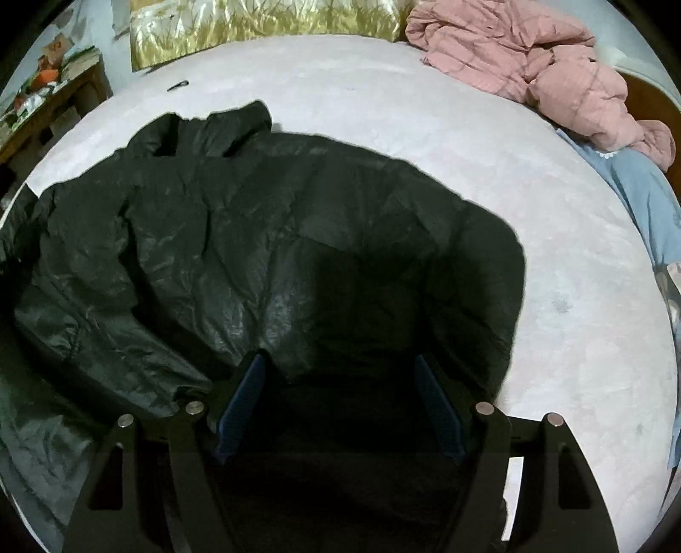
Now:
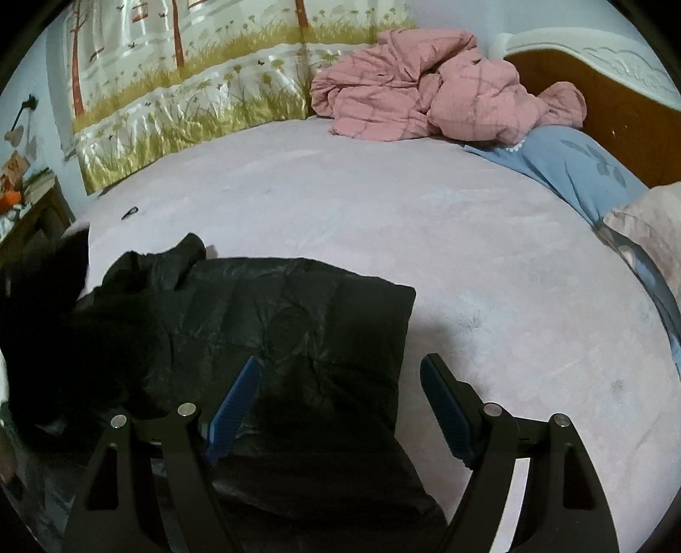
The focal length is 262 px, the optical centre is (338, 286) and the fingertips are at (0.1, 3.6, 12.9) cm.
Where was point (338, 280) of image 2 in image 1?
[462, 202]
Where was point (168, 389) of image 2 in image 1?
[192, 289]
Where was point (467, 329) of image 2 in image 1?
[557, 311]
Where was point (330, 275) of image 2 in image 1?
[450, 193]
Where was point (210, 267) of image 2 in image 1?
[278, 141]
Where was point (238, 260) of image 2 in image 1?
[319, 139]
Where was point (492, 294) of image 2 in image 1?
[579, 284]
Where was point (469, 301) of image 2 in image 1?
[562, 281]
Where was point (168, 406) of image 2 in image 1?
[186, 314]
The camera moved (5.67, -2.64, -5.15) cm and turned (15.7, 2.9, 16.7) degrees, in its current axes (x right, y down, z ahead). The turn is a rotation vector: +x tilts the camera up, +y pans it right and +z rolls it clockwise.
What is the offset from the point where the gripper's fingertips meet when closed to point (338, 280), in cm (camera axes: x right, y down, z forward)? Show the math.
Match in image 1: (462, 202)
Lens distortion: too large to triangulate
Depth ~ 21.9 cm
Right of the camera = (x - centre x) * depth / focal length = (338 - 338) * 21.9 / 262 = 0.0 cm
Down from the camera = (y - centre y) * depth / focal length = (280 - 286) * 21.9 / 262 = -0.5 cm
From the fingertips = (right, down, depth) - fingertips = (0.0, -0.5, 21.9) - (0.1, 3.6, 12.9) = (-0.1, -4.1, 9.0) cm
Would the fingertips close on that exact spot? no
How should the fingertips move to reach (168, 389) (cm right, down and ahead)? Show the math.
Match in image 1: (192, 289)
Lens distortion: too large to triangulate
Depth ~ 17.6 cm
Right of the camera ~ -14.5 cm
Down from the camera ~ 8.8 cm
From the fingertips = (right, down, depth) - fingertips = (-14.5, 8.8, 17.6) - (0.1, 3.6, 12.9) = (-14.6, 5.2, 4.7) cm
Would the fingertips close on that exact spot? no
